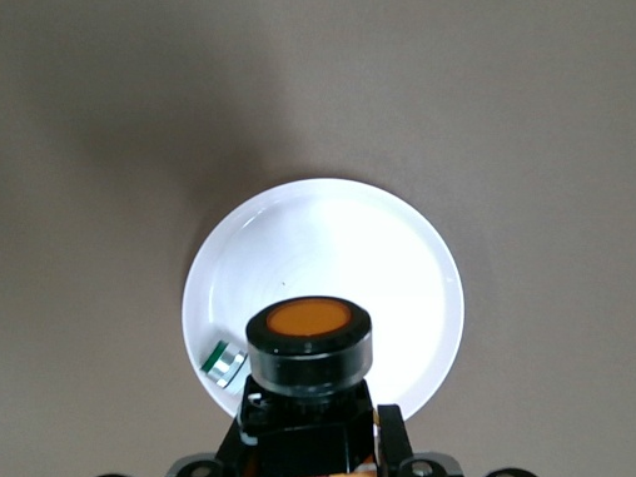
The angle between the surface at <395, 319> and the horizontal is 3 deg.
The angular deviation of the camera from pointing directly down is 10 deg.
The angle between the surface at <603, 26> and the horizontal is 0 deg.
